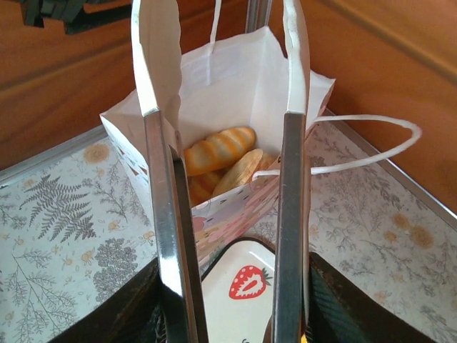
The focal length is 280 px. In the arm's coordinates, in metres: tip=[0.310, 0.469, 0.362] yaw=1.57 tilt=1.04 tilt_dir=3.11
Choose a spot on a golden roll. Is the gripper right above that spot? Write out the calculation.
Golden roll: pixel (216, 153)
Going straight down, the gripper lands at: (220, 331)
Gap right in the picture ≈ -0.009 m
Gap up in the picture ≈ 0.201 m
Picture right, in the arm's axes = (cos(yaw), sin(yaw)) = (cos(1.57), sin(1.57)) = (0.001, 1.000)
Picture up, in the arm's axes = (-sin(yaw), cos(yaw)) = (-1.000, 0.001)
Move = gap right * picture right + gap up * picture up = -0.009 * (0.001, 1.000) + 0.201 * (-1.000, 0.001) = (-0.201, -0.009) m
Goal = tip + move = (0.310, 0.469) + (-0.201, -0.009) = (0.109, 0.460) m
Distance to move = sqrt((-0.201)^2 + (-0.009)^2) = 0.201 m
Lined up (within 0.02 m)? 0.201 >= 0.02, so no
